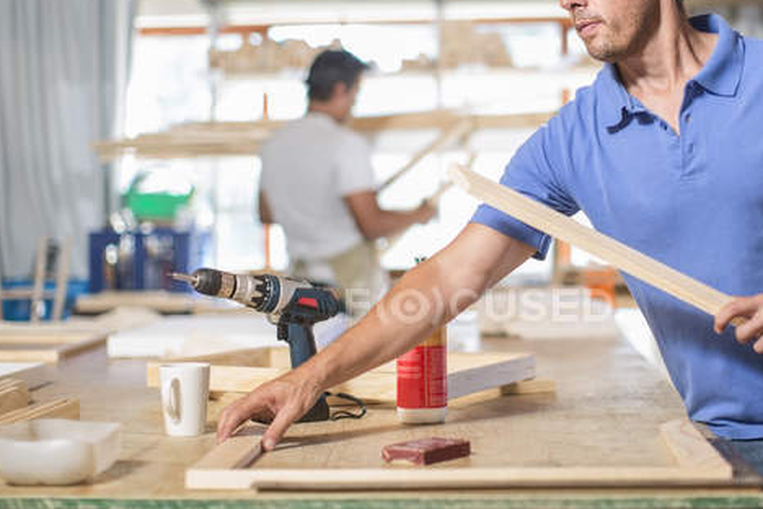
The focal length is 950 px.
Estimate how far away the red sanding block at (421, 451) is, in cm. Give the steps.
Edges: (381, 456), (471, 447)
Physical size ≈ 11.8 cm
Size in pixels = √((471 − 381)² + (456 − 447)²) = 90 px
Distance = focal length × physical size ÷ size in pixels = 950 × 11.8 ÷ 90 = 124.6 cm
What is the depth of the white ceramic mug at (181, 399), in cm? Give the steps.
Edges: (184, 362), (184, 437)
Physical size ≈ 11.4 cm
Size in pixels = 437 − 362 = 75 px
Distance = focal length × physical size ÷ size in pixels = 950 × 11.4 ÷ 75 = 144.4 cm
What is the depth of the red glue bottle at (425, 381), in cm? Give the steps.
Edges: (438, 328), (441, 422)
Physical size ≈ 15.3 cm
Size in pixels = √((441 − 438)² + (422 − 328)²) = 94 px
Distance = focal length × physical size ÷ size in pixels = 950 × 15.3 ÷ 94 = 154.6 cm
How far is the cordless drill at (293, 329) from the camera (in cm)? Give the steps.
Edges: (195, 269), (329, 416)
Physical size ≈ 33.1 cm
Size in pixels = √((329 − 195)² + (416 − 269)²) = 199 px
Distance = focal length × physical size ÷ size in pixels = 950 × 33.1 ÷ 199 = 158.0 cm
